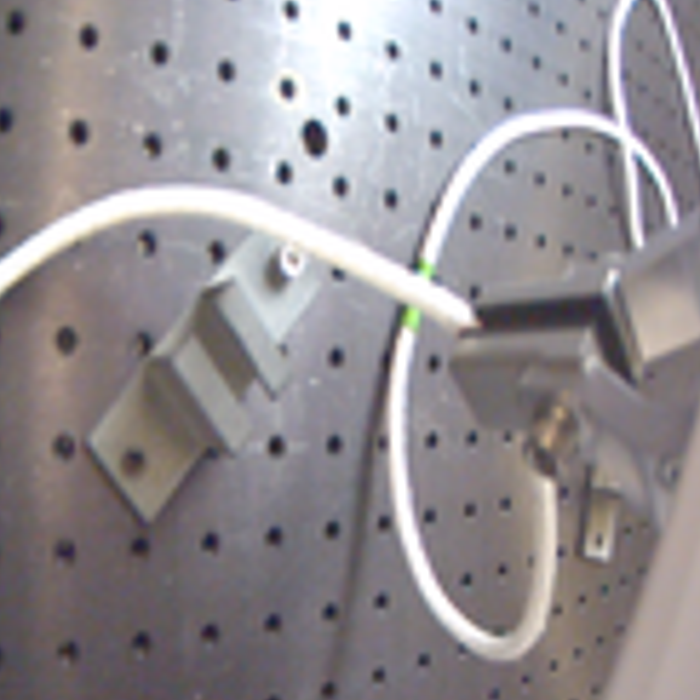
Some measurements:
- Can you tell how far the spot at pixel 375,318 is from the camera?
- 9.3 inches
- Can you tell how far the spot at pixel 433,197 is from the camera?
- 10.0 inches
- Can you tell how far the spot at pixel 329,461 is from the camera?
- 8.8 inches
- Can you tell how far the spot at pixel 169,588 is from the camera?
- 7.4 inches
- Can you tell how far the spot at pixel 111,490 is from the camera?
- 7.0 inches
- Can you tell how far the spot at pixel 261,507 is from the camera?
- 8.2 inches
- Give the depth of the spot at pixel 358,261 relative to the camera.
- 6.2 inches
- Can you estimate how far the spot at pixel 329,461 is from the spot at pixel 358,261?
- 3.3 inches
